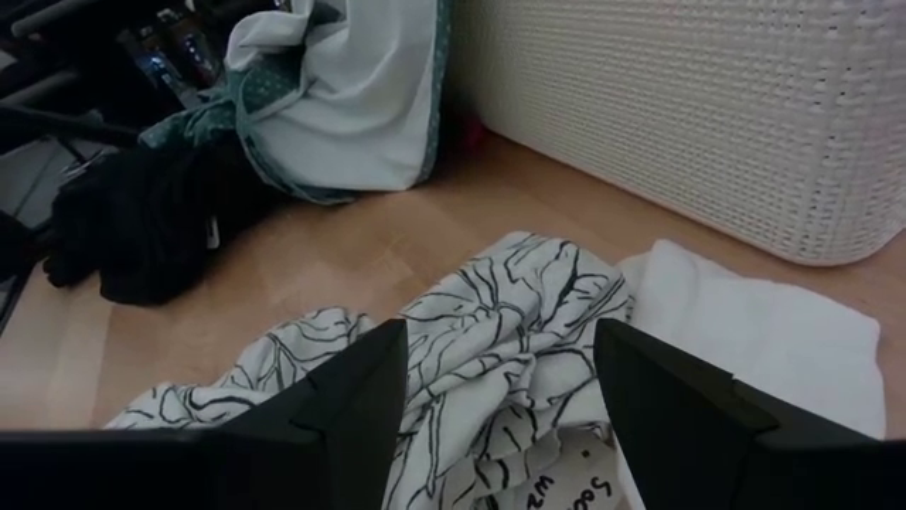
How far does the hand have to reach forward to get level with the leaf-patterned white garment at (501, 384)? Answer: around 2.9 cm
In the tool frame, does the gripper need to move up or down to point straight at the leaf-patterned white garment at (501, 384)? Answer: down
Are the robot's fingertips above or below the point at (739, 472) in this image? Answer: above
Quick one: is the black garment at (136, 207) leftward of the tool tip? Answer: yep
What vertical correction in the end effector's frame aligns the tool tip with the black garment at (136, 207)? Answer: 3.4 cm down
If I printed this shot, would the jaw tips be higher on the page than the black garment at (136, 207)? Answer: nope
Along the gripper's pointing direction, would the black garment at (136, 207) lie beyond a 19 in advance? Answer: nope
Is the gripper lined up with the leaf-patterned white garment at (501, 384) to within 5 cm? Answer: yep
